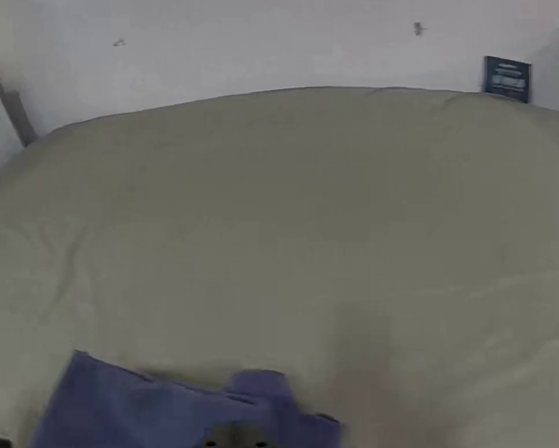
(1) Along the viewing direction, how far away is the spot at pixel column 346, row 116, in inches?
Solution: about 27.9 inches
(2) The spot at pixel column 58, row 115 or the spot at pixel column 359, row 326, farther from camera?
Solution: the spot at pixel column 58, row 115
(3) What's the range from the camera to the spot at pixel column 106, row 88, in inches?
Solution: about 43.2 inches
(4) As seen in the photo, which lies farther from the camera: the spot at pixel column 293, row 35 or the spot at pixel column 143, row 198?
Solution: the spot at pixel column 293, row 35
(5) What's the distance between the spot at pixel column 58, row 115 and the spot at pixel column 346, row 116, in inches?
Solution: about 47.9 inches
